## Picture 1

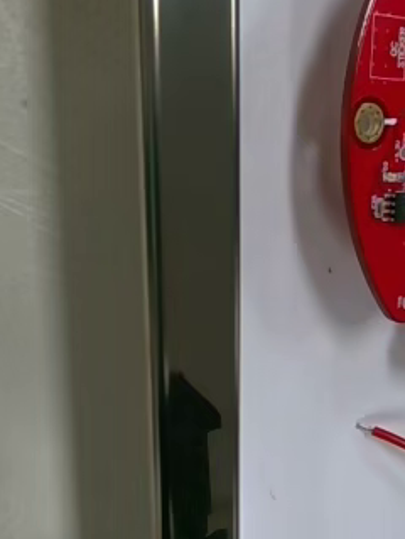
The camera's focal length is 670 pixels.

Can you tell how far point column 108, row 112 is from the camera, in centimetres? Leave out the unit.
12.3
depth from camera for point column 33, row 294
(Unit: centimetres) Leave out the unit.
12.5
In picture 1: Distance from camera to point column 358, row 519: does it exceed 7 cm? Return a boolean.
True
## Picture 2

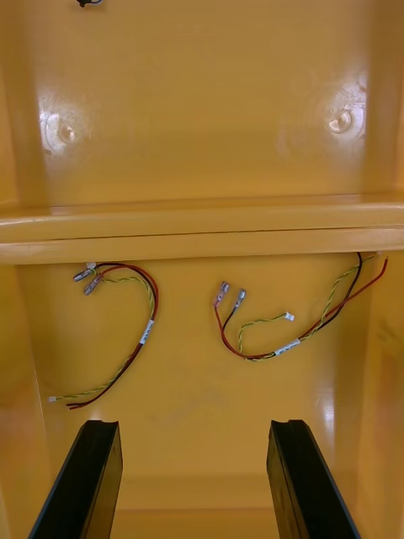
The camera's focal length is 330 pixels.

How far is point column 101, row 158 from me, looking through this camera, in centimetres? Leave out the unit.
26.0
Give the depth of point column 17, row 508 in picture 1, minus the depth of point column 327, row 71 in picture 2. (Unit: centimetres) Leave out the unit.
-11.4
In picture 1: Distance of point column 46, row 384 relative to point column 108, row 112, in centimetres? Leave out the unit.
5.3
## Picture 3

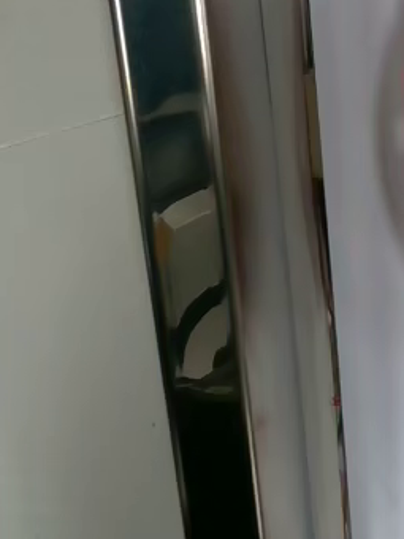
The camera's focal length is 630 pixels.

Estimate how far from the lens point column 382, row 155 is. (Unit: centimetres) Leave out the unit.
9.9
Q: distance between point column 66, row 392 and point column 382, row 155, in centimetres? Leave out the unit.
7.3
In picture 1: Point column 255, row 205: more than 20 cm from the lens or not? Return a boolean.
False
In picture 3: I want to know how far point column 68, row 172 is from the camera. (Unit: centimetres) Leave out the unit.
11.3
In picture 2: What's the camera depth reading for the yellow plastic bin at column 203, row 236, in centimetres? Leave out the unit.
20.9
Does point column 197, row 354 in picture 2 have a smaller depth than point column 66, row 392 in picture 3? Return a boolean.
False
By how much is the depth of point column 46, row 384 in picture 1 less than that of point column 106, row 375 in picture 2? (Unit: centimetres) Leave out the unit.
17.2
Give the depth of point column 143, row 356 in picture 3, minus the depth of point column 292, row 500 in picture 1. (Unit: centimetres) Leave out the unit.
-3.4
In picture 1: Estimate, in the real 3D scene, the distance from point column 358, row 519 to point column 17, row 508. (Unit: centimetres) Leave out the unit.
7.9
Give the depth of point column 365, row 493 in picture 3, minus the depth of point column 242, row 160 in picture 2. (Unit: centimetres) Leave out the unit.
-15.2
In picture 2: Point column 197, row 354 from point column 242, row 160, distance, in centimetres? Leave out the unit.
16.9
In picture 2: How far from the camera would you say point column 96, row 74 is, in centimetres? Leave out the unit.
24.7
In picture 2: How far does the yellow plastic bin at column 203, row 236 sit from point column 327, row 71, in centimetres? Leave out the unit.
16.2
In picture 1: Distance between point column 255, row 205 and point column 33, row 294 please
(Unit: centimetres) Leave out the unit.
4.7
